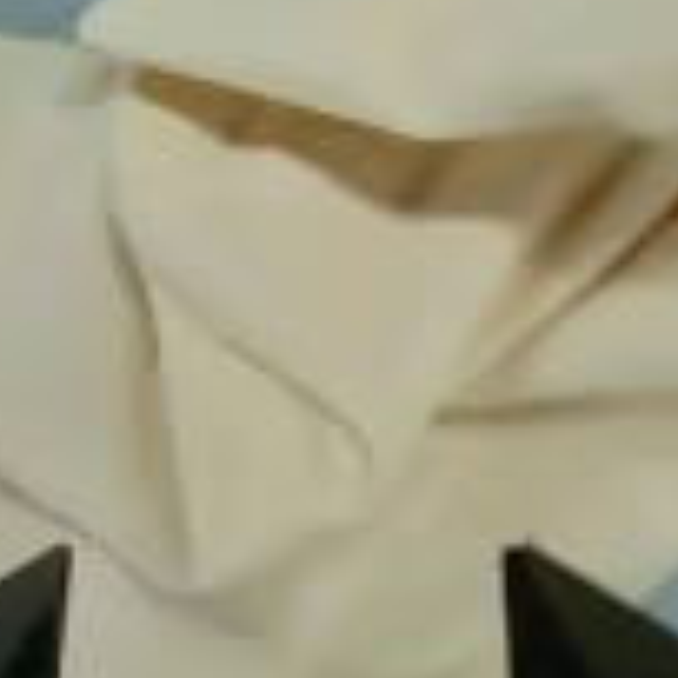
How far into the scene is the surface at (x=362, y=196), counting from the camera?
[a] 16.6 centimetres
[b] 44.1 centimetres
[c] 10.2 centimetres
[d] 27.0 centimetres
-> d
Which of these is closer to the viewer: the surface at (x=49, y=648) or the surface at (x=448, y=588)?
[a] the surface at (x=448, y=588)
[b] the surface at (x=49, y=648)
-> b
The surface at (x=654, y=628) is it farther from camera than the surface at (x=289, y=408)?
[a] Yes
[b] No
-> b
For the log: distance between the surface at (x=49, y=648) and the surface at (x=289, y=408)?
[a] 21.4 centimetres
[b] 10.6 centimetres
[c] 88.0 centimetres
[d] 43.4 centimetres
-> b
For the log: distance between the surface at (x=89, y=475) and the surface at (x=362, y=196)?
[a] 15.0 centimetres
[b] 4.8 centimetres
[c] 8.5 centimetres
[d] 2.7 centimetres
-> c
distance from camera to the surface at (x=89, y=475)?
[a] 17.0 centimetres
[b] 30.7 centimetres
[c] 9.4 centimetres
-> b
